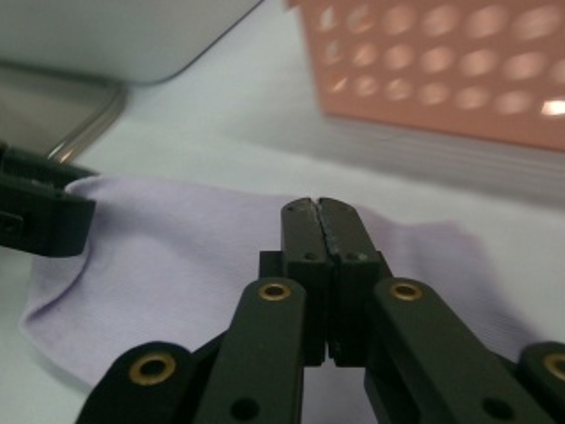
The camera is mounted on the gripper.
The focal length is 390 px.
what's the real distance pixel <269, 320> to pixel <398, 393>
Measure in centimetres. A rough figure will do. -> 3 centimetres
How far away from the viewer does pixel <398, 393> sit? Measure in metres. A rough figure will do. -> 0.07 metres
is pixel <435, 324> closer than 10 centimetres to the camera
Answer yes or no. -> yes
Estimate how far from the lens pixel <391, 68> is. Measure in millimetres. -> 159 millimetres
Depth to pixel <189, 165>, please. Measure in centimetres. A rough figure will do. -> 20 centimetres
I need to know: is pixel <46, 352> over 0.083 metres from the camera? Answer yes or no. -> yes
